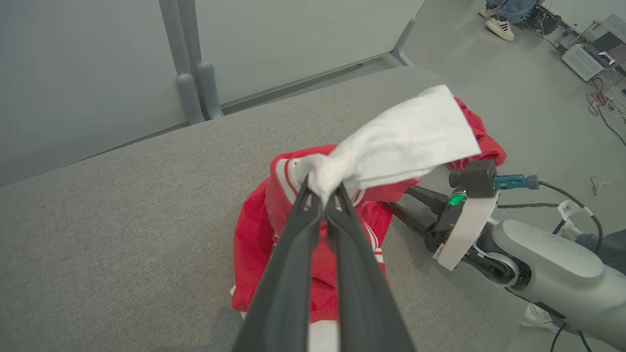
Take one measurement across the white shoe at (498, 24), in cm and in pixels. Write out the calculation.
Actual span ≈ 23.3 cm
Endpoints: (490, 18), (514, 36)
Span in the image = √((514 - 490)² + (36 - 18)²) = 30 px
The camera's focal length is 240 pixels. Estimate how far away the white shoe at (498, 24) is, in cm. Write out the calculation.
Depth = focal length × actual span / span in the image = 240 × 23.3 / 30 = 186.4 cm
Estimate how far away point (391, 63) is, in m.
1.140
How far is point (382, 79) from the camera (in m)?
0.512
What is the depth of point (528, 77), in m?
1.654
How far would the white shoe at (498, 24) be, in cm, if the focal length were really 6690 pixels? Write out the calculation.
Depth = focal length × actual span / span in the image = 6690 × 23.3 / 30 = 5195.9 cm
